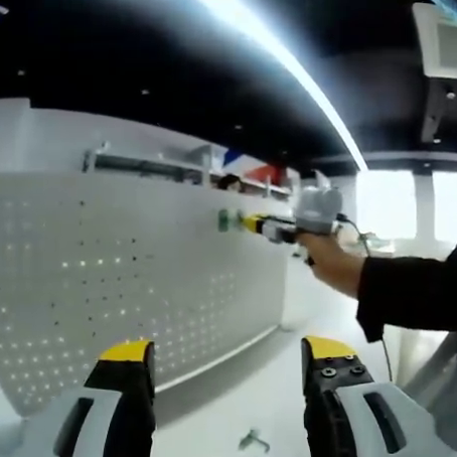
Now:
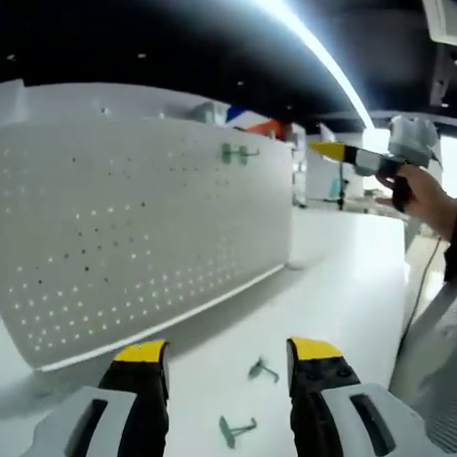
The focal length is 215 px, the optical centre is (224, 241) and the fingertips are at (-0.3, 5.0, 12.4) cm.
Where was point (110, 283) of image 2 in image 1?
[97, 337]
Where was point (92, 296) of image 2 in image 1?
[78, 348]
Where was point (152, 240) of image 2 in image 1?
[143, 295]
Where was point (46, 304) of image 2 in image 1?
[31, 349]
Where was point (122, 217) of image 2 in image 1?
[113, 271]
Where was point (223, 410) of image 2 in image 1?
out of view
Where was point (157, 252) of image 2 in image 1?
[147, 308]
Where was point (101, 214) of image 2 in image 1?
[92, 266]
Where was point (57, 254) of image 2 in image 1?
[45, 302]
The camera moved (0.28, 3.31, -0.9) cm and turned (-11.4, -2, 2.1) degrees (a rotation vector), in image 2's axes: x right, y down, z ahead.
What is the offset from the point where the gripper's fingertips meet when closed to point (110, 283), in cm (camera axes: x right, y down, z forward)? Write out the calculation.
Same point in image 1: (97, 337)
Lens distortion: too large to triangulate
Depth by eye: about 28.7 cm
Right of the camera: about -17.3 cm
Down from the camera: about 6.3 cm
From the fingertips = (right, down, depth) - fingertips = (-17.3, 6.3, 28.7) - (-0.3, 5.0, 12.4) = (-17.0, 1.3, 16.3) cm
If I closed now, would that point be between the fingertips? no
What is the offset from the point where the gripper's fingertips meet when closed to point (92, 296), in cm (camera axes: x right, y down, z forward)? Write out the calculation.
Same point in image 1: (78, 348)
Lens distortion: too large to triangulate
Depth by eye: about 26.8 cm
Right of the camera: about -19.7 cm
Down from the camera: about 8.2 cm
From the fingertips = (right, down, depth) - fingertips = (-19.7, 8.2, 26.8) - (-0.3, 5.0, 12.4) = (-19.4, 3.2, 14.4) cm
If I closed now, would that point be between the fingertips? no
